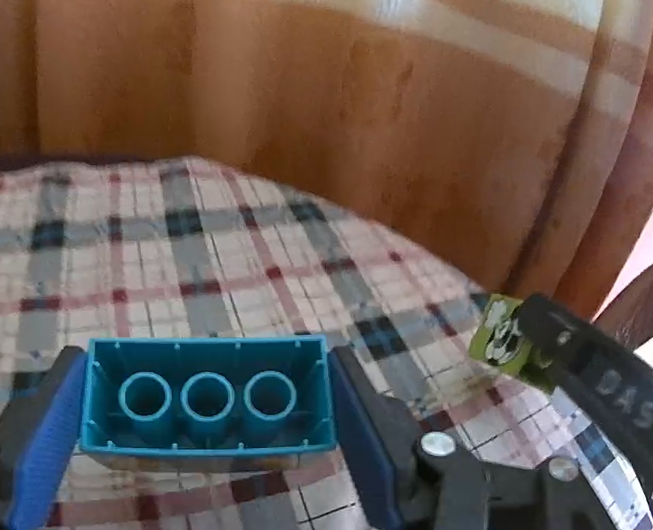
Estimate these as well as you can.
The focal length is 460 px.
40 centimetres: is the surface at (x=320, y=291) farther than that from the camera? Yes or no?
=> no
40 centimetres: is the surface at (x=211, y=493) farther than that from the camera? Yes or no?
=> no
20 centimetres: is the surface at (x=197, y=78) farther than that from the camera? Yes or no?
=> yes
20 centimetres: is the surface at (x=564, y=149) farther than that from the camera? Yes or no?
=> yes
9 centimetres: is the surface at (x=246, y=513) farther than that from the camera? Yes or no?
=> yes
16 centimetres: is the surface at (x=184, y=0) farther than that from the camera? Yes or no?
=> yes
